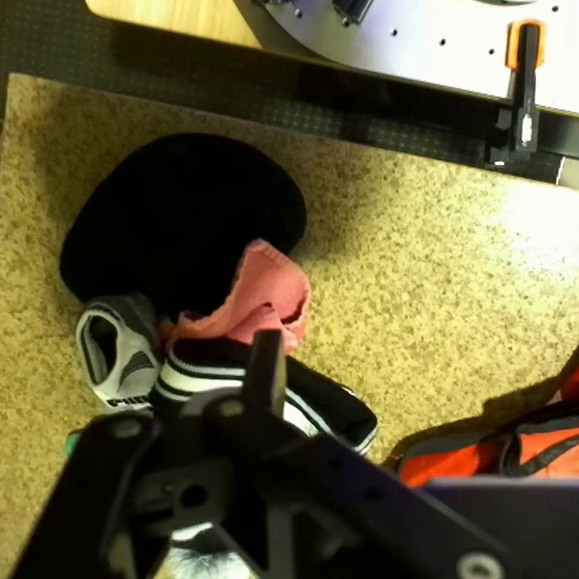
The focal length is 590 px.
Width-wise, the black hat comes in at 134 millimeters.
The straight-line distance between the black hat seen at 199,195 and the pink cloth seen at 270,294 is 103 millimeters.
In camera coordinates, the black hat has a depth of 450 millimeters.
